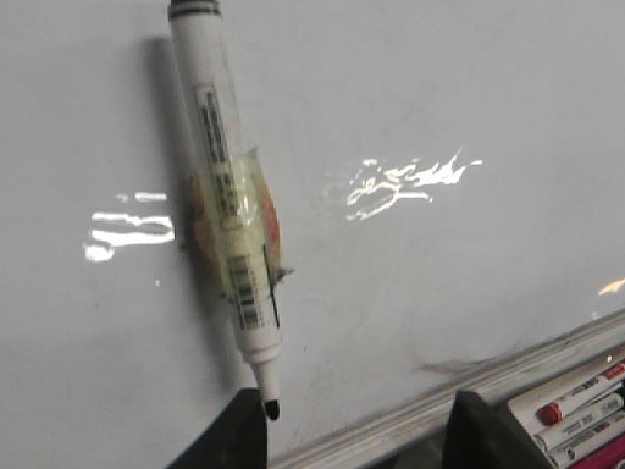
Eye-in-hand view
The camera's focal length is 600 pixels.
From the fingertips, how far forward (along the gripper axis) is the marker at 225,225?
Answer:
8.2 centimetres along the approach axis.
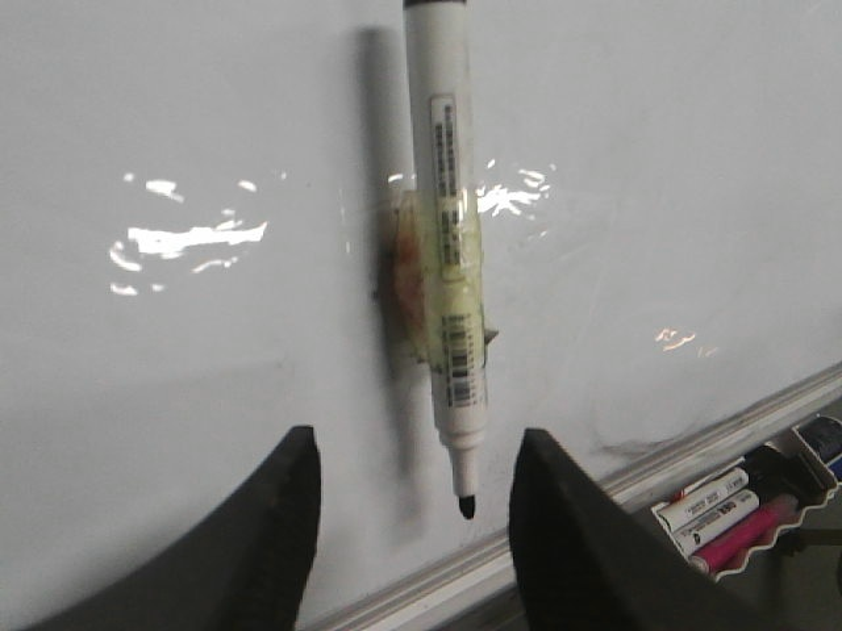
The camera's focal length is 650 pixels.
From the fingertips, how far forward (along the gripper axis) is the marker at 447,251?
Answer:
6.0 centimetres along the approach axis.
